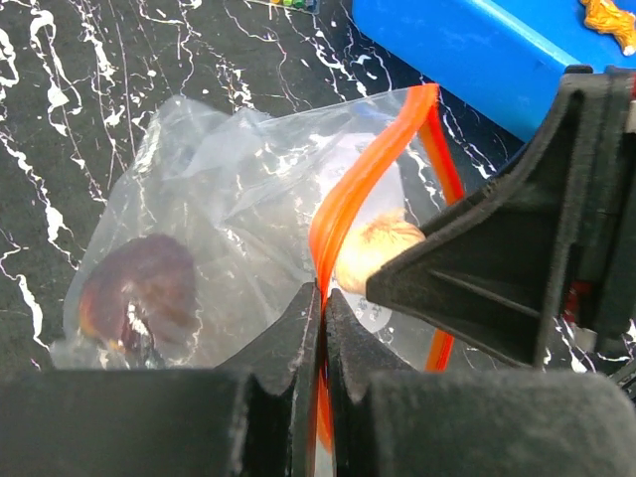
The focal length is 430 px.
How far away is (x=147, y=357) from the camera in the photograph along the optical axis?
1.057ft

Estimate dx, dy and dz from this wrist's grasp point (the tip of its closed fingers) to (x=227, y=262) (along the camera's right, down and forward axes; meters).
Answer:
(-0.075, 0.000, 0.201)

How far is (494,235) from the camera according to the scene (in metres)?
0.154

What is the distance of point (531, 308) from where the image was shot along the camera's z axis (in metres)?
0.150

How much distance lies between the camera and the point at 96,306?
327 mm

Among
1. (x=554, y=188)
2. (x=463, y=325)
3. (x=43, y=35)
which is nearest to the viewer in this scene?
(x=554, y=188)

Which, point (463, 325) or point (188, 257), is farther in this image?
point (188, 257)

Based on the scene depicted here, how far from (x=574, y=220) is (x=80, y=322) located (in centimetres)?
33.0

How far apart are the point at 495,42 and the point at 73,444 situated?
1.289 feet

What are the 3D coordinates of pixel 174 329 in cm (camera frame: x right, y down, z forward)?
(-11.0, 7.0, 33.0)

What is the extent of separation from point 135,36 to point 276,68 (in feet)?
0.422

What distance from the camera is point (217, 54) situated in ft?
1.323

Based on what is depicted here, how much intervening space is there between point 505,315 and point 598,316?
31mm

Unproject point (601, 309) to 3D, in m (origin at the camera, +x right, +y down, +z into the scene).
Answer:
(0.095, 0.024, 0.140)

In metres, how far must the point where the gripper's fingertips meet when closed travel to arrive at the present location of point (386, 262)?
0.052

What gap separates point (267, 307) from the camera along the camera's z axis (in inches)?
13.46

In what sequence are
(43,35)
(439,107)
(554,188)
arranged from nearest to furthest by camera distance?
(554,188) < (43,35) < (439,107)

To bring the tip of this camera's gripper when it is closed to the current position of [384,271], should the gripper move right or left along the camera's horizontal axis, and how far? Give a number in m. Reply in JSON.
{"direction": "right", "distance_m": 0.027}

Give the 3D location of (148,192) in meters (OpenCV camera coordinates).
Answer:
(-0.140, -0.038, 0.358)

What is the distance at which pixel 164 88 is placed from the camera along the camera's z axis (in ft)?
1.259

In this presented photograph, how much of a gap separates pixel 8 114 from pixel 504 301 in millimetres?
393

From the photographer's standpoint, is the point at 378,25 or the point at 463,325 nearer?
the point at 463,325

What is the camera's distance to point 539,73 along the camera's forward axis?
34.7 centimetres

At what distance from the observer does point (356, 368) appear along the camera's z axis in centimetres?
7.8

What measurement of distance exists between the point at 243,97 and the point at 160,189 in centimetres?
11.5

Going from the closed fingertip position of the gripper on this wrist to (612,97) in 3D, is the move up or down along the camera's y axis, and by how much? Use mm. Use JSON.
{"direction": "up", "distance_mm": 58}

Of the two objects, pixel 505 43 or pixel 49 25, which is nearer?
pixel 505 43
